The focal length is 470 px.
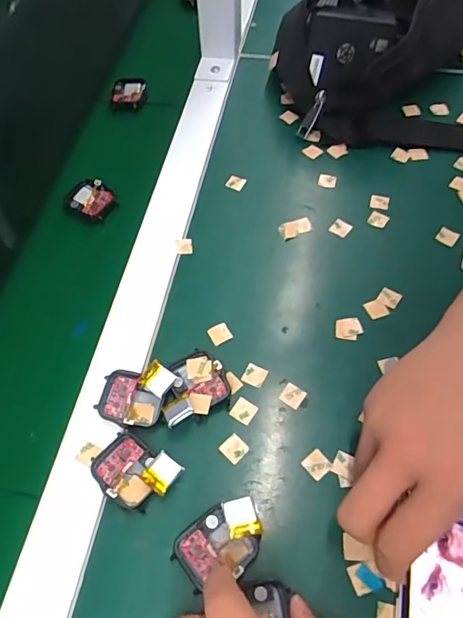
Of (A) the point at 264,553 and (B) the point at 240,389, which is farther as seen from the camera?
(B) the point at 240,389

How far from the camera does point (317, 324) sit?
36.0 centimetres

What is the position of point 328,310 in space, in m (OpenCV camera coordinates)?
(0.075, 0.002, 0.366)

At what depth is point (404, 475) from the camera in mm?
235

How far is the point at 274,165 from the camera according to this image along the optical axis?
0.458 meters

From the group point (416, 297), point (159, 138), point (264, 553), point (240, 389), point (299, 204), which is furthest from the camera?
point (159, 138)

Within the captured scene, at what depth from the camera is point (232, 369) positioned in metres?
0.340

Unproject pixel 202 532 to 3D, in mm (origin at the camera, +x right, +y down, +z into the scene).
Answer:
(-17, 133, 271)

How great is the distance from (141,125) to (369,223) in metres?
0.290

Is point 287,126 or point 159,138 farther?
point 159,138

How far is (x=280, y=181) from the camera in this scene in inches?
17.55

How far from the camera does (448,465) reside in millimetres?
226

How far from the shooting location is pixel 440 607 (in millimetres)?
252

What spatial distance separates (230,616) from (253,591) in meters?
0.052

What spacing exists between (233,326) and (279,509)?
13.7 cm

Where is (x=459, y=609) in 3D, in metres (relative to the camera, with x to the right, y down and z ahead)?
(0.125, 0.165, 0.251)

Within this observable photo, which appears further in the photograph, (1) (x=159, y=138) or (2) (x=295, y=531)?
(1) (x=159, y=138)

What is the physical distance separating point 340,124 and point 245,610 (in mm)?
424

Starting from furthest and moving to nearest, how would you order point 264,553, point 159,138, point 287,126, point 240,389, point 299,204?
point 159,138, point 287,126, point 299,204, point 240,389, point 264,553

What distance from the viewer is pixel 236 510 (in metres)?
0.270

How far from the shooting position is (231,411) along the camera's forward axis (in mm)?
322

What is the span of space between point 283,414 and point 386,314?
0.384ft

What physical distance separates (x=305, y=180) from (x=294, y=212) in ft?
0.142
